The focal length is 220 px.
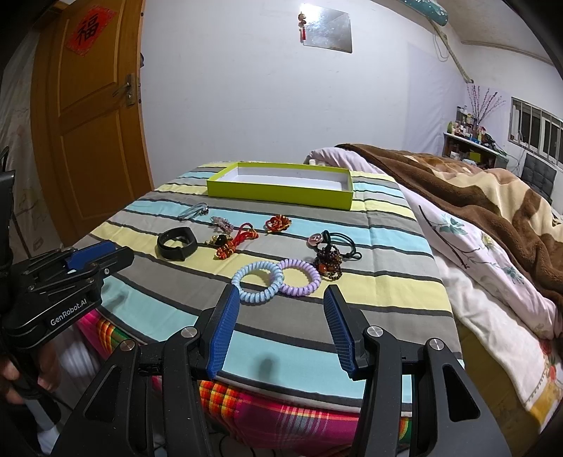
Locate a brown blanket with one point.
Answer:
(492, 196)

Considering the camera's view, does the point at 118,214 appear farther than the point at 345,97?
No

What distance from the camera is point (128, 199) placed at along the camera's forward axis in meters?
1.04

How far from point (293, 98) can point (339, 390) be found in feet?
5.09

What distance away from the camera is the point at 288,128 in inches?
54.02

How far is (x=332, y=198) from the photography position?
1.173 feet

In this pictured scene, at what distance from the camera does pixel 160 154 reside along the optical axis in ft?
4.08

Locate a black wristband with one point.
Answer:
[177, 243]

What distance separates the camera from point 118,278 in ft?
0.70

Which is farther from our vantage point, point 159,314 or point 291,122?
point 291,122

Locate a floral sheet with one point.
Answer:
[475, 266]

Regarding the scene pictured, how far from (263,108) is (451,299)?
56.27 inches

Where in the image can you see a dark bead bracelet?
(329, 263)

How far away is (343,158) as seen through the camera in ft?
2.42

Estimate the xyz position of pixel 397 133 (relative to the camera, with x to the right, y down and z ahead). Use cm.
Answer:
(104.1, -91.3, 157.0)

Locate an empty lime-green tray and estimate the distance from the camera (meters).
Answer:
[281, 192], 0.374 meters

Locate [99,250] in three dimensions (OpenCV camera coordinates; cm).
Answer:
(-18.1, 1.4, 16.0)

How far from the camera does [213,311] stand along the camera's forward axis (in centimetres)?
9.2

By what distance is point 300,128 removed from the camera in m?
1.39

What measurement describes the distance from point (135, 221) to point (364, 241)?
0.40 meters

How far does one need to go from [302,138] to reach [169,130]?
930 millimetres

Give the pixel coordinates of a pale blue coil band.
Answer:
(258,281)

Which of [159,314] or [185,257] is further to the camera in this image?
[185,257]
